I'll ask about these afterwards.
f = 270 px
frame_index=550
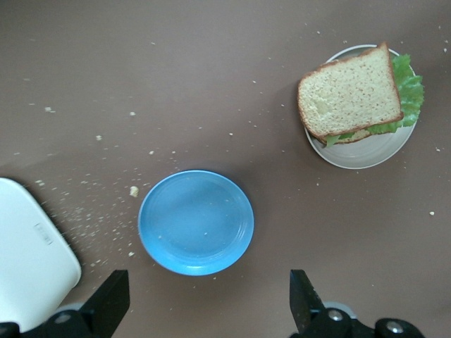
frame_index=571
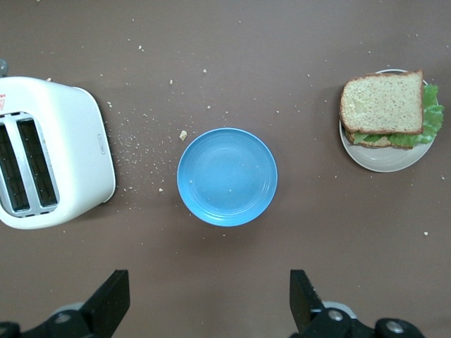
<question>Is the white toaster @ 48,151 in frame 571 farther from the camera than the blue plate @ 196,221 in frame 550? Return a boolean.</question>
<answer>false</answer>
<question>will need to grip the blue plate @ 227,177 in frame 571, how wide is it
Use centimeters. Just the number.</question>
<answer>19.9</answer>
